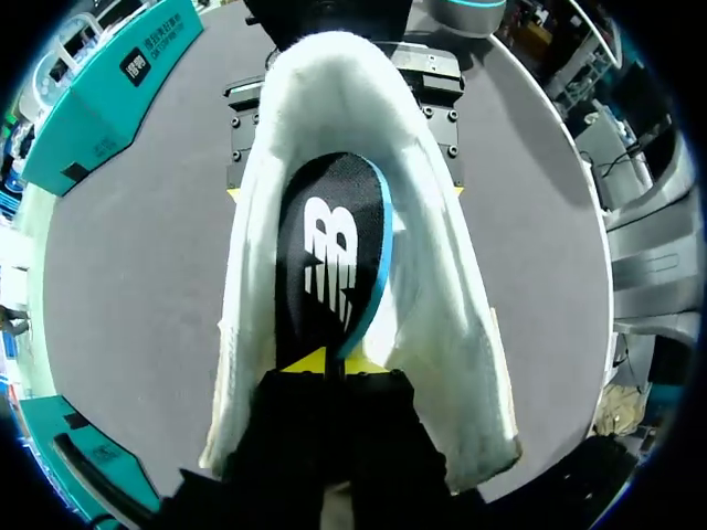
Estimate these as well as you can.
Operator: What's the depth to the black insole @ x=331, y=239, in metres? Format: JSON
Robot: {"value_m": 0.095}
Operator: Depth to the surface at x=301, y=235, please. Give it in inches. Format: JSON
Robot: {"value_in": 3.8}
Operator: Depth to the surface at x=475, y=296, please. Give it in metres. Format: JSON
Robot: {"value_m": 0.060}
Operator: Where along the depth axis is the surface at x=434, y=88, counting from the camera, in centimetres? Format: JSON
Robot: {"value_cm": 8.6}
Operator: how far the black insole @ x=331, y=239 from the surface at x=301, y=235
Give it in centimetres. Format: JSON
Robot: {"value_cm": 1.3}
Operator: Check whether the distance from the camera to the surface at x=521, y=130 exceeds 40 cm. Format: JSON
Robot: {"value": false}
